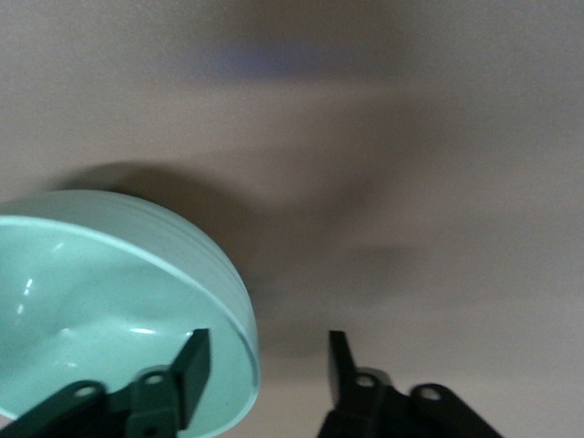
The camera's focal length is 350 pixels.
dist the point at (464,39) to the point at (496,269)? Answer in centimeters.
11

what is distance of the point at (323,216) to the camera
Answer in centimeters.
16

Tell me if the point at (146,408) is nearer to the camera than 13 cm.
Yep.

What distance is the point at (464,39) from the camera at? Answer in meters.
0.12

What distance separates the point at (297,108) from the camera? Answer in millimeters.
135

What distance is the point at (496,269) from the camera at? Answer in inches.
7

